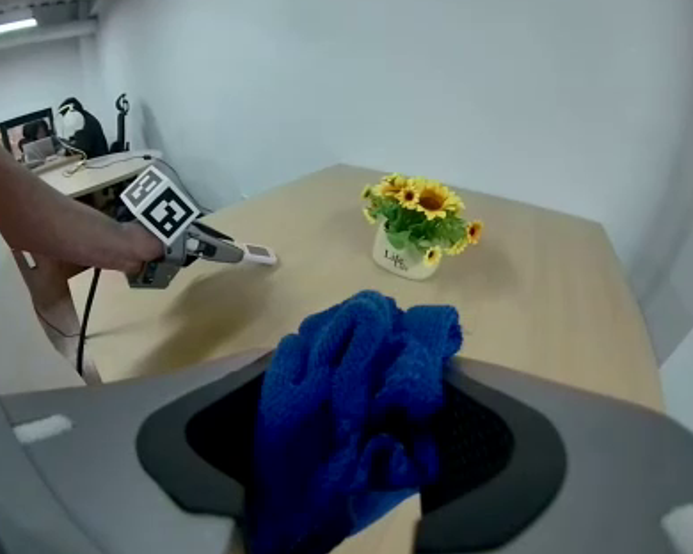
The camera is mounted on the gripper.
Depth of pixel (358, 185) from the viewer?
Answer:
Approximately 839 millimeters.
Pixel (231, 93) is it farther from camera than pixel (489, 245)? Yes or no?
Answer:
Yes.
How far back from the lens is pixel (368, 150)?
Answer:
Approximately 937 millimeters.
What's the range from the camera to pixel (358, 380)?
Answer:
Approximately 86 millimeters.
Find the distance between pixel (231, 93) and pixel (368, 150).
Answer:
Approximately 872 millimeters.
